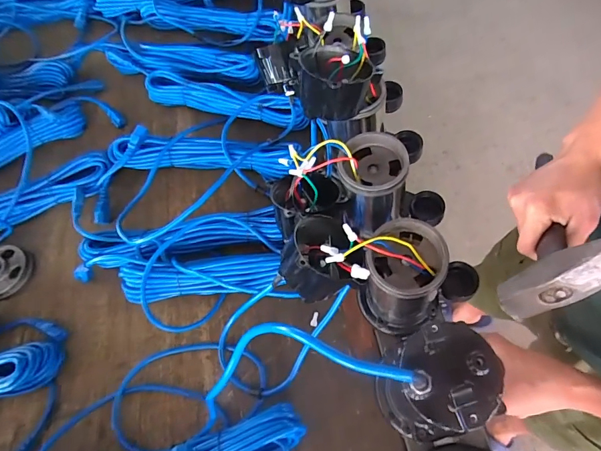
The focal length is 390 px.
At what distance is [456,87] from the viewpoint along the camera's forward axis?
1859 millimetres

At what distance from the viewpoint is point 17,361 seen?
1.920 ft

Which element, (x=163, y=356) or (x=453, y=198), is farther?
(x=453, y=198)

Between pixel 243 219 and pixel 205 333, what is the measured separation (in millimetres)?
183

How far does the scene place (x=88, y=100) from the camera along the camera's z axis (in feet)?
2.734

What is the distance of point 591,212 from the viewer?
1.161ft

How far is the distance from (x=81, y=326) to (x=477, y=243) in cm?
130.6

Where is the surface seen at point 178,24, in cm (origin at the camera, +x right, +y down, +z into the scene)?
(-28.1, -47.2, 91.8)

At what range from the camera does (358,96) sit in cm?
47.3

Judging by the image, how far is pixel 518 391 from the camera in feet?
1.492

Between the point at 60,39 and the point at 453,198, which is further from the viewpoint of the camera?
the point at 453,198

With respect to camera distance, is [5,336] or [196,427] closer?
[196,427]

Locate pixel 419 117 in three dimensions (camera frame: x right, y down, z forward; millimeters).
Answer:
(578, -523, 1799)

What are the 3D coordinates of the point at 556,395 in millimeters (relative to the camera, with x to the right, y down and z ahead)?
(297, 196, 428)

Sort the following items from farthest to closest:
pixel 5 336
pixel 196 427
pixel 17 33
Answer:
pixel 17 33 > pixel 5 336 > pixel 196 427

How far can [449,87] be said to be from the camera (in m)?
1.871

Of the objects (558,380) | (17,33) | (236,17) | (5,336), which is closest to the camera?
(558,380)

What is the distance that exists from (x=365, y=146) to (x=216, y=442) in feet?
1.372

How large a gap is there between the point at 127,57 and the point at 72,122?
0.584 feet

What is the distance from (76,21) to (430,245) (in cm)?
104.6

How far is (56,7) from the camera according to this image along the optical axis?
1005 mm

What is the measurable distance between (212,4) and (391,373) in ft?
3.279

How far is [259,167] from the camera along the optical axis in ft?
2.257
